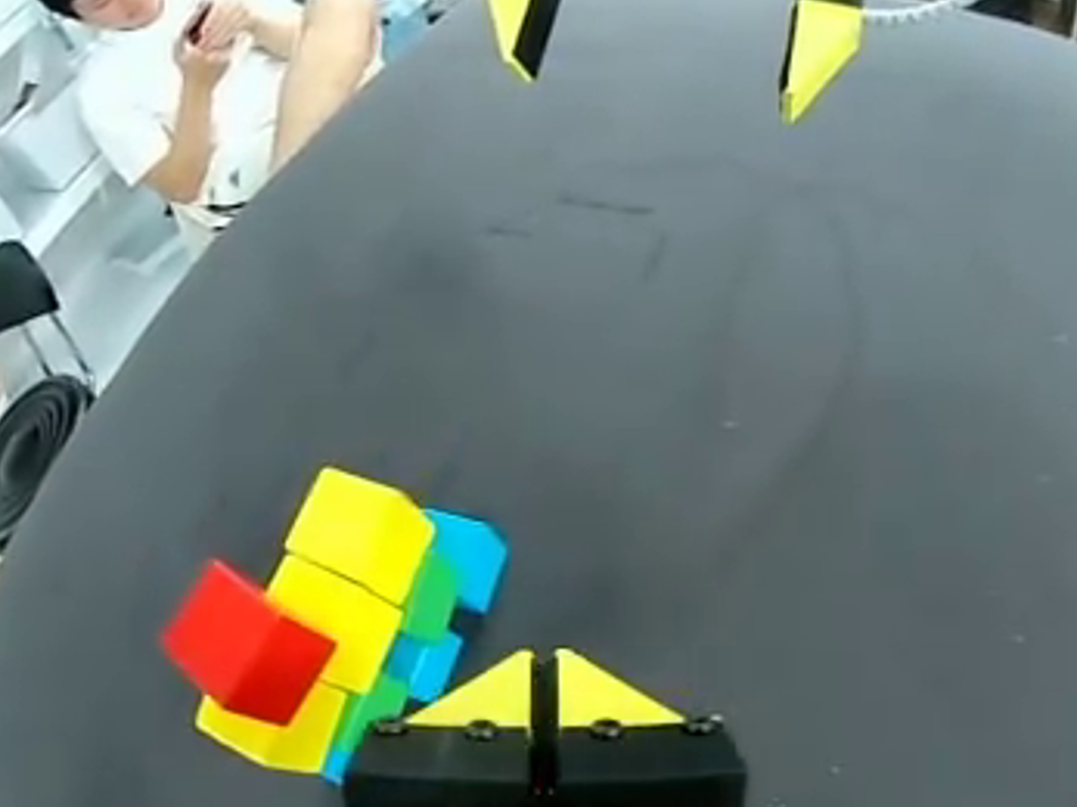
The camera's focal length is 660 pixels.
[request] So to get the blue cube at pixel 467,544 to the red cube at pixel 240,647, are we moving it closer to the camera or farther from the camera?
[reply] closer
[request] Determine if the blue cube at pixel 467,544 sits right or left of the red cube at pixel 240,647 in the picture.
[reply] right
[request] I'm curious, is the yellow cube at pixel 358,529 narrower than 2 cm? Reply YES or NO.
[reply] NO
